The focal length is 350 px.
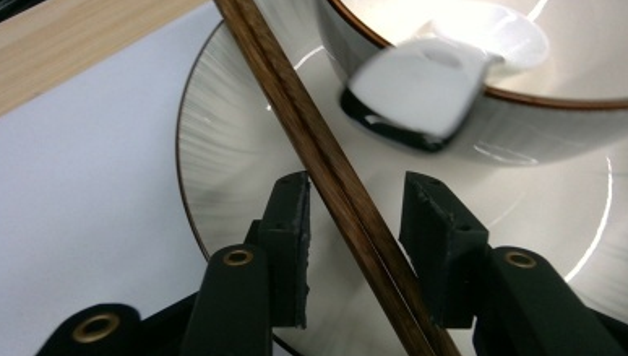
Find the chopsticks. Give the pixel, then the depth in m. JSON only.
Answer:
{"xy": [323, 158], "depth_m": 0.094}

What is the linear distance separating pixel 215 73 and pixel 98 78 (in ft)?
0.244

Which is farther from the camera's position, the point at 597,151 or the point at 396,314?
the point at 597,151

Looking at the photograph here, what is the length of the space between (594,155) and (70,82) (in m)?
0.229

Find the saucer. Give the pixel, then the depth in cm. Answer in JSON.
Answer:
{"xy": [226, 130], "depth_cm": 13.3}

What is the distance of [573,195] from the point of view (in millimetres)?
125

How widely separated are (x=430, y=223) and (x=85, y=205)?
136mm

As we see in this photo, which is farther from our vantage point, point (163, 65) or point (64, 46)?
point (64, 46)

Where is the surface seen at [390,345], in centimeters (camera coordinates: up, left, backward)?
(-5.1, -2.3, -10.5)

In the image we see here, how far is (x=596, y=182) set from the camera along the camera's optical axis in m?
0.125

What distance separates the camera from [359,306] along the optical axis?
0.115 m

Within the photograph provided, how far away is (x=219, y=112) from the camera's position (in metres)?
0.133

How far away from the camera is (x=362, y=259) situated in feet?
0.286

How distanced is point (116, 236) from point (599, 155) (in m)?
0.188

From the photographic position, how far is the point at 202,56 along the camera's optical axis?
0.425 feet

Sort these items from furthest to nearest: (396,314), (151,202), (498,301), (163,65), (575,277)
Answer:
(163,65) → (151,202) → (575,277) → (396,314) → (498,301)

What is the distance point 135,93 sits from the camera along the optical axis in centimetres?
16.4

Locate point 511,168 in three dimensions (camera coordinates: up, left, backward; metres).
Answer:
(0.004, -0.076, -0.133)

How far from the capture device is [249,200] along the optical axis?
130mm
